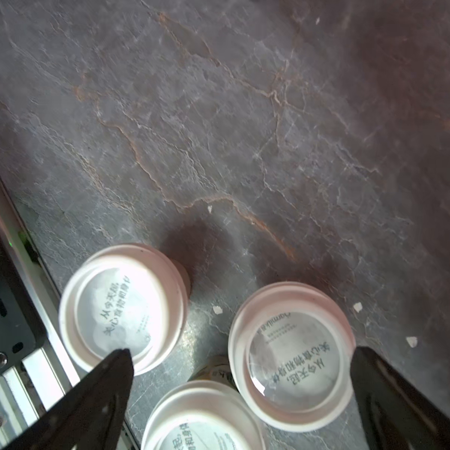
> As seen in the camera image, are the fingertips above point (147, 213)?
no
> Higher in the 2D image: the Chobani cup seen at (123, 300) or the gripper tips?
the Chobani cup seen at (123, 300)
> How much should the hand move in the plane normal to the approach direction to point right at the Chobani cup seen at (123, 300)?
left by 71 mm; down by 22 mm
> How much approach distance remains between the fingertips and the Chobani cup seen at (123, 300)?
approx. 55 mm
